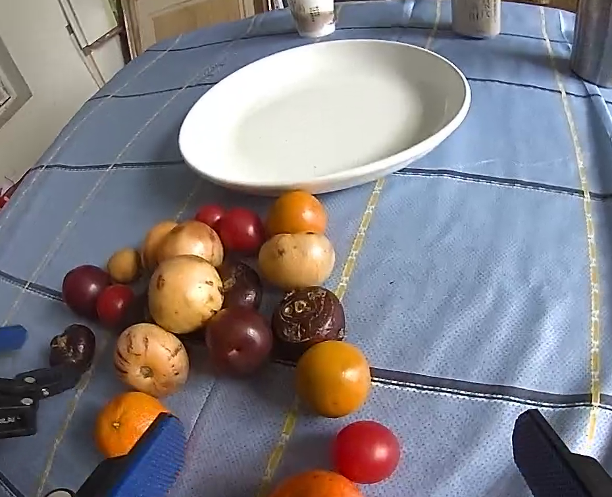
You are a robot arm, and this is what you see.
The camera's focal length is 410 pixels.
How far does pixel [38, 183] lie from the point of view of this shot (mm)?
About 461 mm.
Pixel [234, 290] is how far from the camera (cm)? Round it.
About 24 cm.
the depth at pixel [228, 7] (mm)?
About 1245 mm.
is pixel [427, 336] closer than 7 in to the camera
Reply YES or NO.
NO.
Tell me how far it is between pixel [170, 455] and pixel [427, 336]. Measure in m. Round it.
About 0.16 m.
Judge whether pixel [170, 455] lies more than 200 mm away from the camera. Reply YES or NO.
NO.
